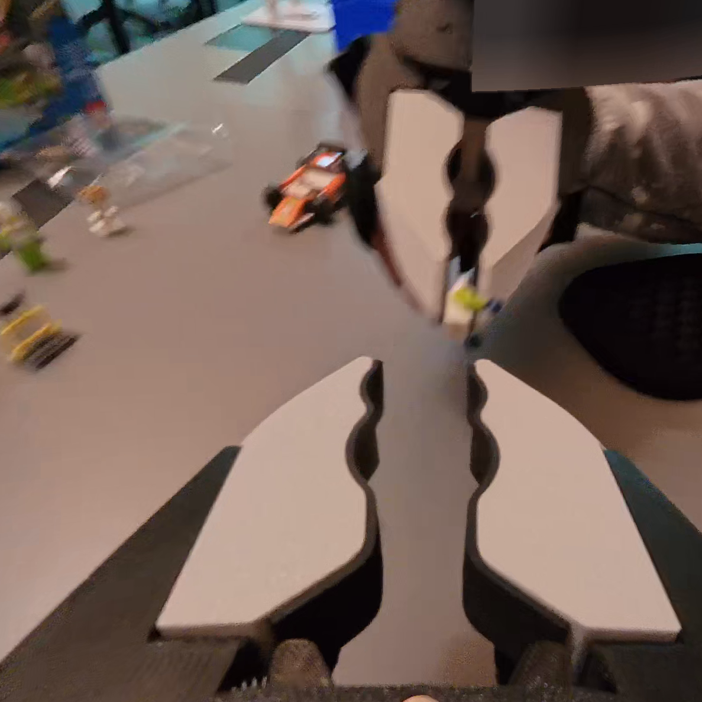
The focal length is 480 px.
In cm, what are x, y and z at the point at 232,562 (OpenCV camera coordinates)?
(-1.6, 3.2, 7.1)

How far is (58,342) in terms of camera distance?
1.029 feet

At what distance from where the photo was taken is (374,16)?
2.156 ft

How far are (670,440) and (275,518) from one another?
261 millimetres

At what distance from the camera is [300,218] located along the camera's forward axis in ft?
1.375

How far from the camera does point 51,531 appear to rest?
227 mm

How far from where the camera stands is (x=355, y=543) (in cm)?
7.2

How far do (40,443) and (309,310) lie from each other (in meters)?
0.165

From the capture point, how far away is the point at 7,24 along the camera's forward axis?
1.527 feet

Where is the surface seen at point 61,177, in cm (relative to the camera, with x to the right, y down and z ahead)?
(-22.4, -13.4, 44.8)

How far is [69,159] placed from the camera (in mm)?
465

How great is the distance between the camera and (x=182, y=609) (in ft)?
0.213

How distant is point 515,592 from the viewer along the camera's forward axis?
61 mm

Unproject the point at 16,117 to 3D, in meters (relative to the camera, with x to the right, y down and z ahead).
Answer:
(-0.274, -0.191, 0.486)

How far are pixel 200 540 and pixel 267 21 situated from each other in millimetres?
1136

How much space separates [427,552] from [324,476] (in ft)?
0.479
